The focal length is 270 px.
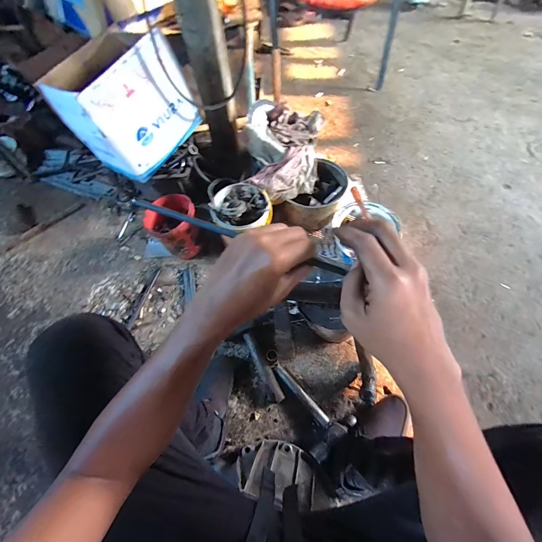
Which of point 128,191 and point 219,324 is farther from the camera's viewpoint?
point 128,191

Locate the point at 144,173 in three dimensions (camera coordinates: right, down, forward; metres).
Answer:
(-0.409, -0.318, 0.891)

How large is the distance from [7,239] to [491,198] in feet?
6.143

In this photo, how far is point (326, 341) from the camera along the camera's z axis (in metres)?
0.817

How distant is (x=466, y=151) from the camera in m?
1.220

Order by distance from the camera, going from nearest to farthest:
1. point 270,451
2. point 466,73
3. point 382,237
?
point 382,237 → point 270,451 → point 466,73

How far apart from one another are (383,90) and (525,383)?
1474 mm

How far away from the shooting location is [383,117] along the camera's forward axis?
1.355 metres

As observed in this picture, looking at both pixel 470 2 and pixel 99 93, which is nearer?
pixel 99 93

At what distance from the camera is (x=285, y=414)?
2.425 feet

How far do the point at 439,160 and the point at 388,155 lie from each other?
0.214m

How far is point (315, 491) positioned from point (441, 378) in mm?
512

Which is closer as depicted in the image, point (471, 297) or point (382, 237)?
point (382, 237)

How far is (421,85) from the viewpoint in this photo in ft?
4.752

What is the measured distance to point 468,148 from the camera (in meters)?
1.228

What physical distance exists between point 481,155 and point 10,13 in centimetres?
188.3

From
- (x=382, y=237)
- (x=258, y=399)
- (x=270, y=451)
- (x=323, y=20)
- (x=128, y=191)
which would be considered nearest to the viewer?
(x=382, y=237)

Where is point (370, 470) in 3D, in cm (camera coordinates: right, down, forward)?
(19.9, 40.0, 55.1)

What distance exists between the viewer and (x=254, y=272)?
0.245 meters

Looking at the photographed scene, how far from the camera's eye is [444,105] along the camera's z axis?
1375 mm

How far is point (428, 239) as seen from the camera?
99.6 cm

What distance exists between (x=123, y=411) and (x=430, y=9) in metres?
2.696

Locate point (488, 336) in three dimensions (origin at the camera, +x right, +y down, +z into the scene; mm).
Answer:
(652, 198, 823)
